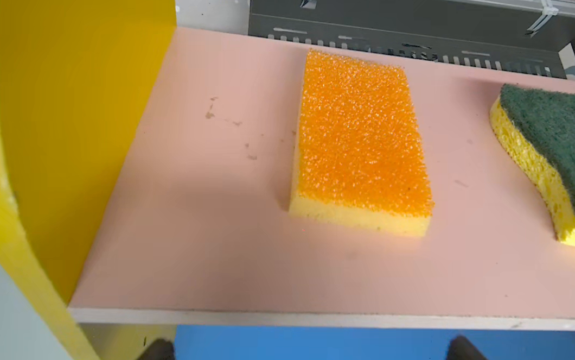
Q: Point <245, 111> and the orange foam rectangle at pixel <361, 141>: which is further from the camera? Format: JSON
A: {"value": "point <245, 111>"}
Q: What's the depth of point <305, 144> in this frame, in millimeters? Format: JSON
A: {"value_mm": 185}
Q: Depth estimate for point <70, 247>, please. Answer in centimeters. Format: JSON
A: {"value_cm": 14.2}
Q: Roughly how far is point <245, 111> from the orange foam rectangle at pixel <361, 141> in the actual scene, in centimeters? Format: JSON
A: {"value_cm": 7.6}
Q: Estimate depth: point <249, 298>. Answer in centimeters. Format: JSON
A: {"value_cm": 15.6}
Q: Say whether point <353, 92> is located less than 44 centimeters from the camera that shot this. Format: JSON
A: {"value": true}
